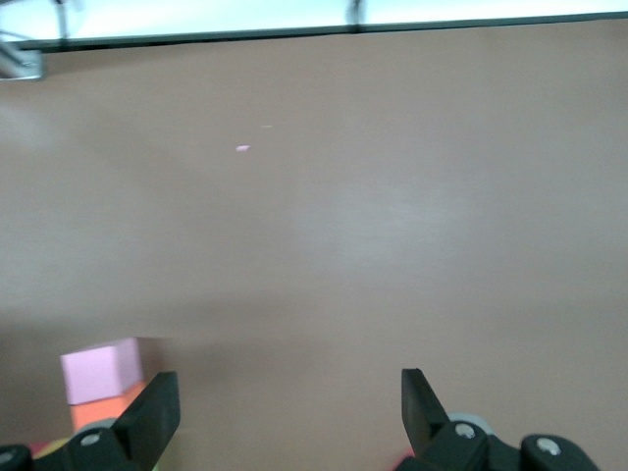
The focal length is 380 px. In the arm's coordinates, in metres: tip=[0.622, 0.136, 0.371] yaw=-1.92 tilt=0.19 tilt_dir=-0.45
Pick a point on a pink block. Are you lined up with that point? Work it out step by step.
Pink block: pixel (99, 372)
Going straight down, the gripper lands at: (301, 299)
Offset right in the picture ~ -0.245 m
Offset up in the picture ~ -0.079 m
Picture right, in the arm's axes = (cos(yaw), sin(yaw)) = (cos(-1.92), sin(-1.92)) = (-0.342, -0.940)
Picture up, in the arm's axes = (-sin(yaw), cos(yaw)) = (0.940, -0.342)
Move = offset right * picture right + offset up * picture up = -0.245 * (-0.342, -0.940) + (-0.079) * (0.940, -0.342) = (0.010, 0.257) m
New position = tip + move = (0.622, 0.136) + (0.010, 0.257) = (0.632, 0.393) m
Distance to move = sqrt(0.010**2 + 0.257**2) = 0.257 m
Lined up (within 0.02 m)? 0.257 >= 0.02, so no
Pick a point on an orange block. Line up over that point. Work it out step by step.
Orange block: pixel (88, 412)
Going straight down, the gripper lands at: (301, 299)
Offset right in the picture ~ -0.254 m
Offset up in the picture ~ -0.126 m
Picture right, in the arm's axes = (cos(yaw), sin(yaw)) = (cos(-1.92), sin(-1.92)) = (-0.342, -0.940)
Picture up, in the arm's axes = (-sin(yaw), cos(yaw)) = (0.940, -0.342)
Move = offset right * picture right + offset up * picture up = -0.254 * (-0.342, -0.940) + (-0.126) * (0.940, -0.342) = (-0.032, 0.282) m
New position = tip + move = (0.622, 0.136) + (-0.032, 0.282) = (0.590, 0.418) m
Distance to move = sqrt((-0.032)**2 + 0.282**2) = 0.284 m
Already lined up (within 0.02 m)? 0.284 >= 0.02, so no
